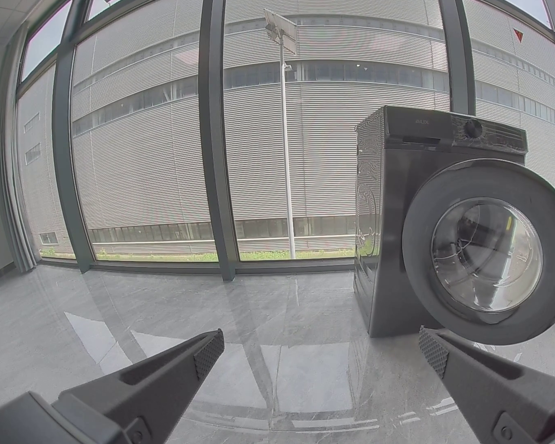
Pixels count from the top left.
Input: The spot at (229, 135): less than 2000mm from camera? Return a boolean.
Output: true
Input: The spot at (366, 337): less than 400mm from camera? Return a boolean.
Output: false
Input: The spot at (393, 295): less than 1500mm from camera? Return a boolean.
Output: true
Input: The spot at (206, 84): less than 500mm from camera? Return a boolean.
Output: false
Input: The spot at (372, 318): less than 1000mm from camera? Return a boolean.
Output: true
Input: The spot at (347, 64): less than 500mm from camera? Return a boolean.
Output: false
